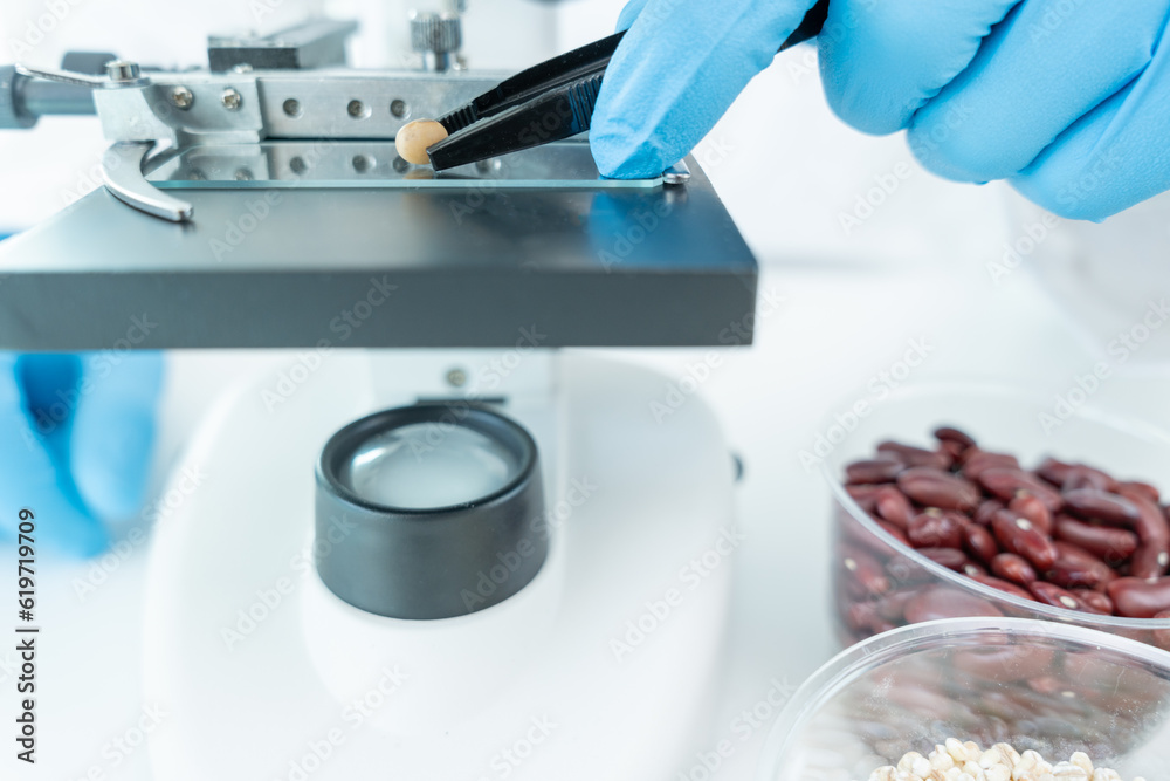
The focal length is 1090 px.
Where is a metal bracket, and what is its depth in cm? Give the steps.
Location: (137, 184)
Edge pixels: (109, 151), (183, 221)
Size in the image = √((183 − 109)² + (221 − 151)²) = 102 px
Physical size ≈ 1.6 cm
Distance = focal length × physical size ÷ size in the image = 1090 × 1.6 ÷ 102 = 17.1 cm
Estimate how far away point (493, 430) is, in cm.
19.2
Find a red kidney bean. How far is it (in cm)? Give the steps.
Location: (947, 605)
Edge pixels: (906, 605), (1002, 611)
Size in the image = √((1002 − 906)² + (611 − 605)²) = 96 px
Physical size ≈ 1.6 cm
Distance = focal length × physical size ÷ size in the image = 1090 × 1.6 ÷ 96 = 18.2 cm
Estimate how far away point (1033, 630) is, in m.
0.17
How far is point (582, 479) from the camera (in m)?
0.21
